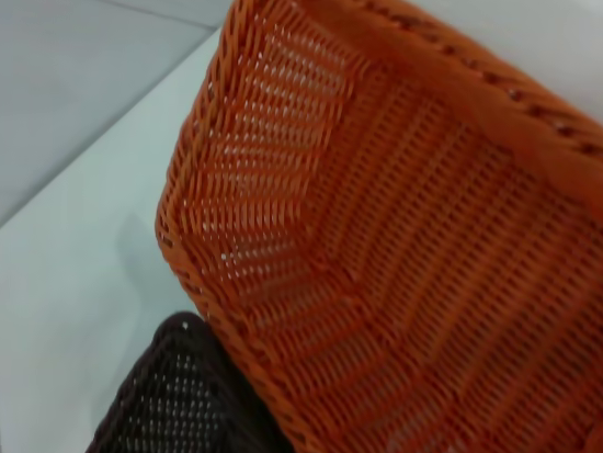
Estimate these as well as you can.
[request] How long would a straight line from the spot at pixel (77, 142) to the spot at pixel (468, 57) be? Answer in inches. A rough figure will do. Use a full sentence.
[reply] The vector from the spot at pixel (77, 142) to the spot at pixel (468, 57) has a length of 20 in.
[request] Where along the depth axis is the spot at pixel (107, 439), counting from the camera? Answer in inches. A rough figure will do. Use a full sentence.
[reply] The camera is separated from the spot at pixel (107, 439) by 18 in.
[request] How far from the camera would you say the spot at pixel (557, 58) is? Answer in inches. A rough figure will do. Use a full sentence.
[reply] From where the picture was taken, the spot at pixel (557, 58) is about 13 in away.
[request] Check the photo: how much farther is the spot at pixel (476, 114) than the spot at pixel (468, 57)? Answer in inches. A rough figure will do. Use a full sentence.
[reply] The distance from the camera to the spot at pixel (476, 114) exceeds that to the spot at pixel (468, 57) by 2 in.
